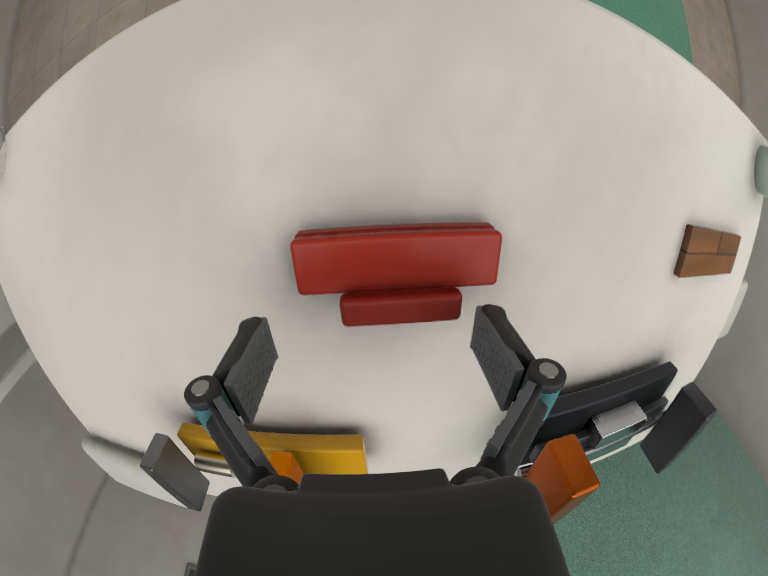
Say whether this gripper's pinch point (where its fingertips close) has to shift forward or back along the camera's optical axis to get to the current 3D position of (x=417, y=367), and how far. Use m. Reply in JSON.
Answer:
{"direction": "forward", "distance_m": 0.064}

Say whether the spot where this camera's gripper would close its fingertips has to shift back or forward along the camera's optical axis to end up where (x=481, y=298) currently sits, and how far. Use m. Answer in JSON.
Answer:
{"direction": "forward", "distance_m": 0.040}

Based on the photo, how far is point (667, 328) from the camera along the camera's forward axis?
20.8 centimetres

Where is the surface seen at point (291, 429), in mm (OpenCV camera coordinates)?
(-83, 126, 230)

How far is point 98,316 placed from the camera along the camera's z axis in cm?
16.8

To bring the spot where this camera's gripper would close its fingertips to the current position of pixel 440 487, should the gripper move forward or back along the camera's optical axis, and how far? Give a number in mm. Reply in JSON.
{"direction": "back", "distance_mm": 86}

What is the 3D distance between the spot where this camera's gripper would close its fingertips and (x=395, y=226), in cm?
5.4

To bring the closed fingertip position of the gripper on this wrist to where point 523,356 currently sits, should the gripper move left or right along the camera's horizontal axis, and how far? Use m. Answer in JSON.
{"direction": "right", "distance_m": 0.057}

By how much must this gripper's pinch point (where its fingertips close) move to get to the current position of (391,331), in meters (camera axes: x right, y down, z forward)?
(0.010, 0.007, 0.048)

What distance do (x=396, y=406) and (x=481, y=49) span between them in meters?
0.24

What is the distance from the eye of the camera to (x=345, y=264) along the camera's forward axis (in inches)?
5.42

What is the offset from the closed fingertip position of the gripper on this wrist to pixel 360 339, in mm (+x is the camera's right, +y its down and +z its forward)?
(-10, 12, 50)

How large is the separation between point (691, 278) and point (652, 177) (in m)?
0.15

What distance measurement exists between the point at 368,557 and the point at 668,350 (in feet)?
1.30

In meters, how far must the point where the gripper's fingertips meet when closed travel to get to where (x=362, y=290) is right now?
0.02

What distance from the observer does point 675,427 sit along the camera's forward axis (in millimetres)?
173

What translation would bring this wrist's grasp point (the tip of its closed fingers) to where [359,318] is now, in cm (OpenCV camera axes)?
(-0.6, -0.6, 0.5)

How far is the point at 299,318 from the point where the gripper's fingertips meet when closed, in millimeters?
62

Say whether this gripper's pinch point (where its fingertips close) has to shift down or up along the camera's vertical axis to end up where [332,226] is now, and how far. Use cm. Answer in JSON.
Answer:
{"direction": "up", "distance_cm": 5.3}

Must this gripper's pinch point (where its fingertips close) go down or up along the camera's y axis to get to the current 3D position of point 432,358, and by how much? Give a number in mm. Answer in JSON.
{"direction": "down", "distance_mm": 28}
